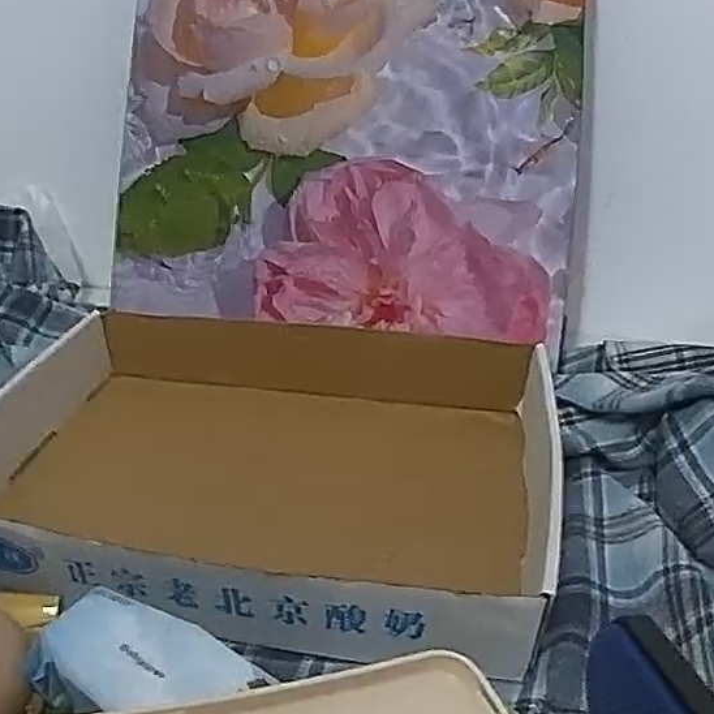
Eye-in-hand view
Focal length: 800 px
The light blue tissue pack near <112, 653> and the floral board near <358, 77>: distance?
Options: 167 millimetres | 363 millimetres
363 millimetres
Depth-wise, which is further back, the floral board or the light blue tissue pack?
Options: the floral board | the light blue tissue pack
the floral board
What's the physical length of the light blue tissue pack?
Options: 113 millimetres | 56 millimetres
56 millimetres
